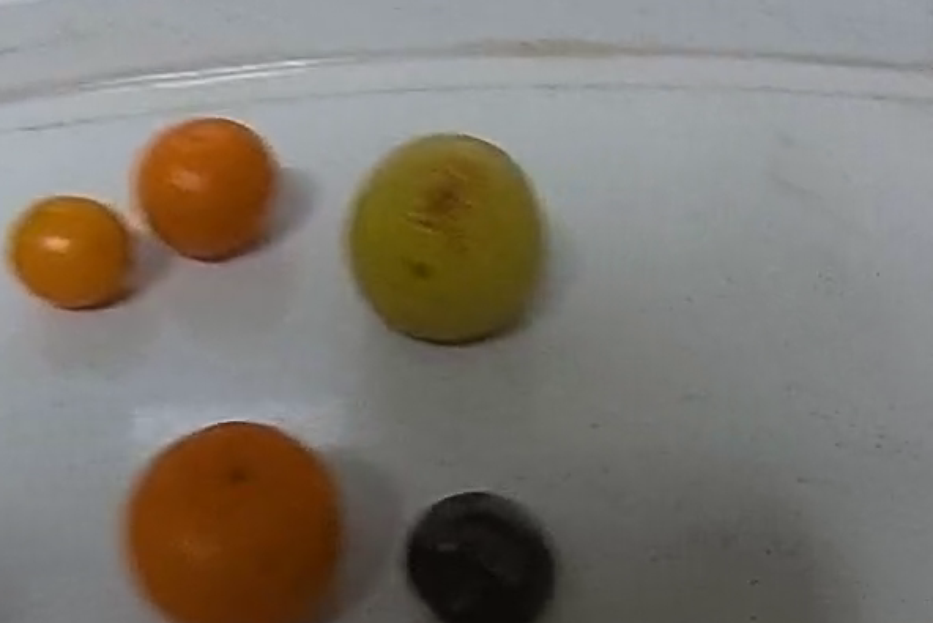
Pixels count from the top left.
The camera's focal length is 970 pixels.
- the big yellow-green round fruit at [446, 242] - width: 4.4 cm.
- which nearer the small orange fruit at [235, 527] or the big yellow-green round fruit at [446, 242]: The small orange fruit.
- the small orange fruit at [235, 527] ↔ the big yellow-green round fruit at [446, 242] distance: 8.2 cm.
